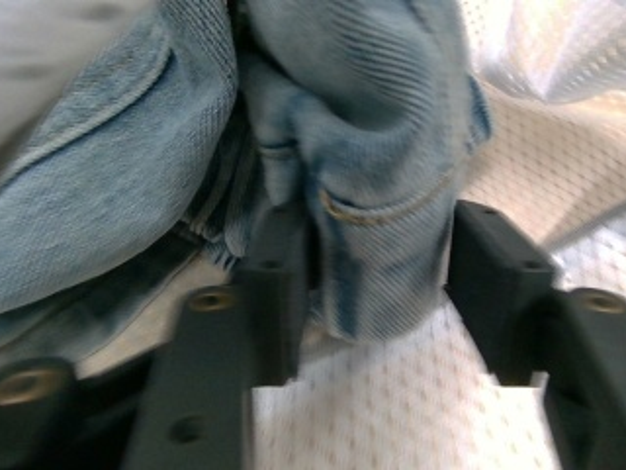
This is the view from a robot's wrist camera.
The distance between the camera and pixel (222, 75) comes out to 9 cm.
The distance between the camera and pixel (621, 198) comes out to 18 cm.
The distance between the camera and pixel (280, 294) comes out to 8 cm.
The distance between the camera and pixel (466, 247) comes out to 9 cm.
The distance between the camera and pixel (388, 196) comes out to 8 cm.
The distance between the camera and pixel (294, 279) comes out to 8 cm.
The actual distance between pixel (621, 198) and pixel (280, 294) is close to 18 cm.
The image puts pixel (96, 449) at a depth of 6 cm.
